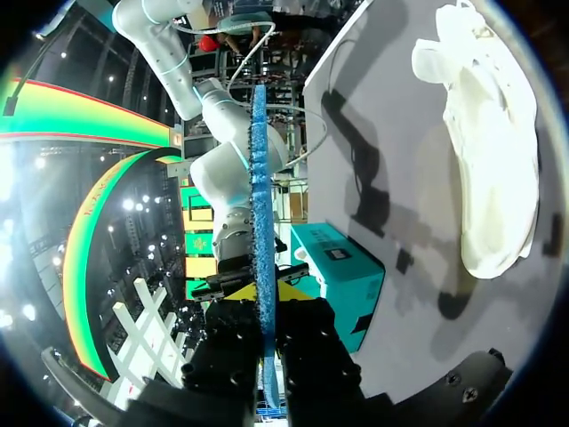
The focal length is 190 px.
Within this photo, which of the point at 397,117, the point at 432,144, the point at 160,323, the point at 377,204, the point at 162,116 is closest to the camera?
the point at 432,144

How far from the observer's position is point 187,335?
5.568m

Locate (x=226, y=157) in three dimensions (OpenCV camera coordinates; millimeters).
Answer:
(-88, -93, 299)

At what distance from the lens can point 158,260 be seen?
534.6 cm

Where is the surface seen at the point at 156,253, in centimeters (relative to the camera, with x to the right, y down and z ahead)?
(-410.5, 134.0, 524.5)

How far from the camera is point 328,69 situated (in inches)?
19.66

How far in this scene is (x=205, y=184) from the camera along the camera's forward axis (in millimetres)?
297

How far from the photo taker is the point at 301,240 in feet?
1.740

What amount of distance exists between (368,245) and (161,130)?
5.869 meters

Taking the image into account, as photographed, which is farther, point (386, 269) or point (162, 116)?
point (162, 116)

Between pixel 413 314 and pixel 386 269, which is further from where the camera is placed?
pixel 386 269

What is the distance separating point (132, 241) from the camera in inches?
164.14

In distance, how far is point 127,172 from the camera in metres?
3.512

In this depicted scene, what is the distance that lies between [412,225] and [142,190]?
6.151 meters

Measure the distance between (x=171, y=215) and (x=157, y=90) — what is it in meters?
4.475

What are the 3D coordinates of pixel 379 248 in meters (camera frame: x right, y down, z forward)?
(0.221, 0.078, 0.366)

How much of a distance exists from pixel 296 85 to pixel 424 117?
2.518m

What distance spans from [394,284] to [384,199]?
174mm

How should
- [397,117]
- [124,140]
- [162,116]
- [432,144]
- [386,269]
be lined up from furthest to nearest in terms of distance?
1. [162,116]
2. [124,140]
3. [386,269]
4. [397,117]
5. [432,144]

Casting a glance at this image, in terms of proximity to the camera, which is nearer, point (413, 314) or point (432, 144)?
point (432, 144)

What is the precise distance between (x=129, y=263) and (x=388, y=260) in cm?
590.9

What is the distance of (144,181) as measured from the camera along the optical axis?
462.2 centimetres

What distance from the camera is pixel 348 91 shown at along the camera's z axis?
0.414 m
